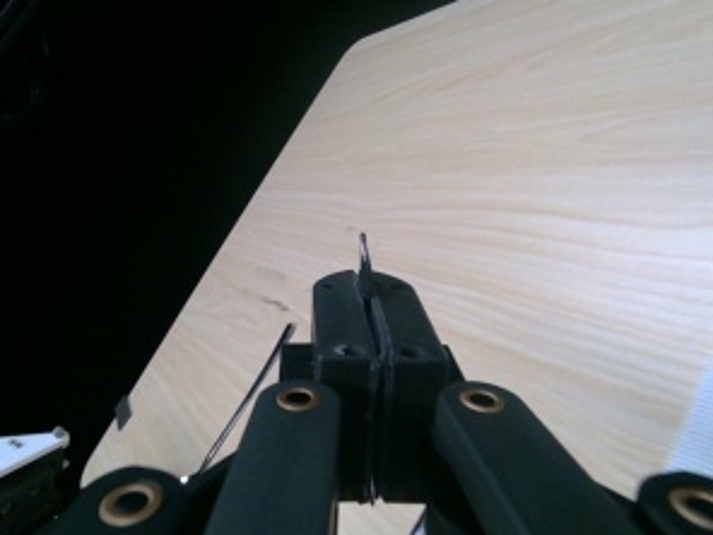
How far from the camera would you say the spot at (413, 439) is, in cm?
8.1
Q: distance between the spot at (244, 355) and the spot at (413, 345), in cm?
36.7
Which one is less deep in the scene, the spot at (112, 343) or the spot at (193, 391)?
spot at (193, 391)
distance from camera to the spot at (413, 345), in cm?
8.4
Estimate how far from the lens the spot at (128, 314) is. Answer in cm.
110.2
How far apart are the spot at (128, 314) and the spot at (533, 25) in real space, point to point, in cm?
98.2
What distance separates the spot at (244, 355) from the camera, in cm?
43.0
